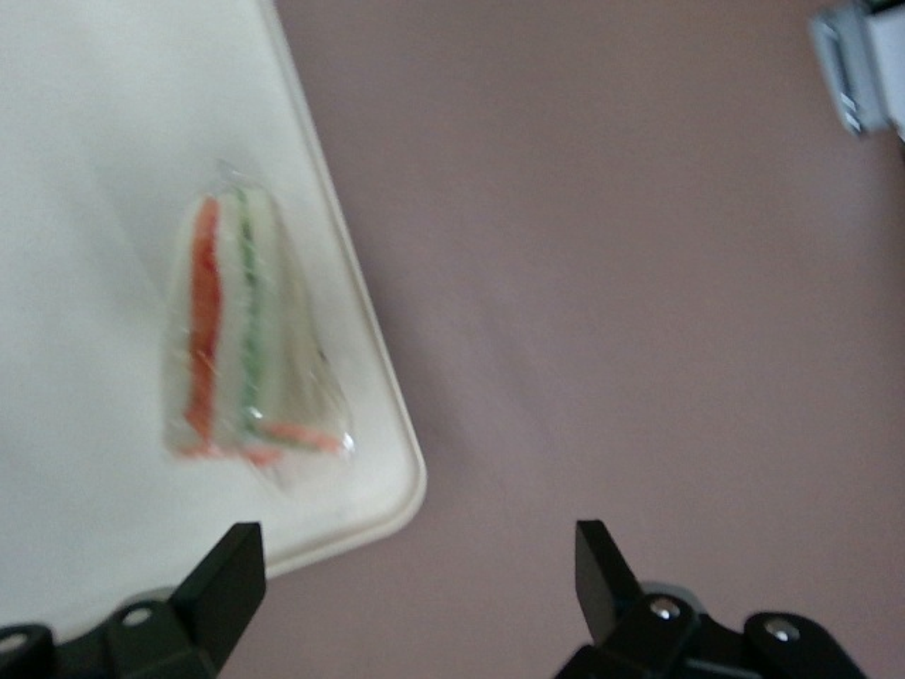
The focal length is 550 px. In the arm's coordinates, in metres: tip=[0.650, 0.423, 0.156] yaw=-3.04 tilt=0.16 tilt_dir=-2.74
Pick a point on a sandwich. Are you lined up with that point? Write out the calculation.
Sandwich: at (248, 341)
Going straight down, the gripper lands at: (401, 412)
Error right in the image ≈ -0.066 m
Error up in the image ≈ 0.048 m
Image right, in the arm's axes = (cos(yaw), sin(yaw)) = (cos(-3.04), sin(-3.04)) = (-0.995, -0.101)
Image up, in the arm's axes = (-sin(yaw), cos(yaw)) = (0.101, -0.995)
Move = error right × image right + error up × image up = -0.066 × (-0.995, -0.101) + 0.048 × (0.101, -0.995) = (0.071, -0.041) m
Goal = tip + move = (0.650, 0.423) + (0.071, -0.041) = (0.721, 0.382) m
Length of the move = √(0.071² + (-0.041)²) = 0.082 m
Lined up (within 0.02 m)? 0.082 ≥ 0.02, so no
